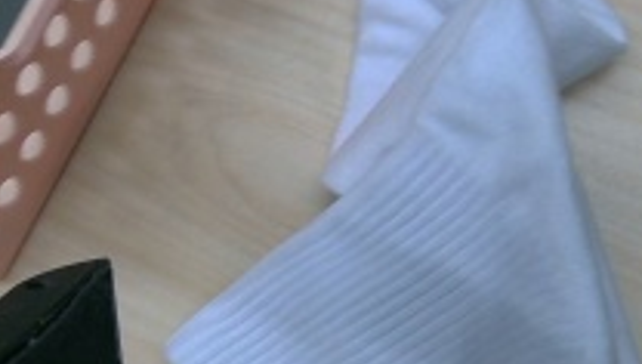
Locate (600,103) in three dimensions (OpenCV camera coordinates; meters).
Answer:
(0.085, -0.024, 0.204)

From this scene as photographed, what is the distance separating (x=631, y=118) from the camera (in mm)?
201

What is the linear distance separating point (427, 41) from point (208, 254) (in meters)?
0.090

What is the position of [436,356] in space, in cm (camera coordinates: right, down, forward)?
(3.1, 4.6, 17.2)

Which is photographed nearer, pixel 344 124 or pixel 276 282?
pixel 276 282

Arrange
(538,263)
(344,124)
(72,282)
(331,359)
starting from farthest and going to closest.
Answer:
(344,124) > (331,359) > (538,263) > (72,282)

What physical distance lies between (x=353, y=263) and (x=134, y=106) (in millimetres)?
93

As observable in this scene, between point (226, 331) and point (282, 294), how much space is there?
0.021 m

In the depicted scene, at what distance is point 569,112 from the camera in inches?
8.03

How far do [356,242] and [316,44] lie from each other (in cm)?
7.3

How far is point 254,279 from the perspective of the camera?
7.60 inches

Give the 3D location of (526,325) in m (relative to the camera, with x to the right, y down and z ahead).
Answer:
(0.051, 0.036, 0.162)

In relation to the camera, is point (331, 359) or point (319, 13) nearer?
point (331, 359)

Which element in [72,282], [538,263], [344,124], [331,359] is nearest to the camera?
[72,282]

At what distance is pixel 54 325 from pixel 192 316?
0.129m

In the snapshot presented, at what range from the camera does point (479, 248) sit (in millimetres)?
166

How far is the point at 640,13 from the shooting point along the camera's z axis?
0.210 metres

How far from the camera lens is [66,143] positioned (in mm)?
212

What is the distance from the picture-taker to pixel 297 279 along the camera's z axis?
0.186m

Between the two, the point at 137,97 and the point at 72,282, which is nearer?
the point at 72,282

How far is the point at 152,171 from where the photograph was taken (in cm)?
21.5

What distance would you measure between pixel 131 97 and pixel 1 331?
0.159 metres

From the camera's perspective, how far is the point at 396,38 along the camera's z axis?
0.690 feet
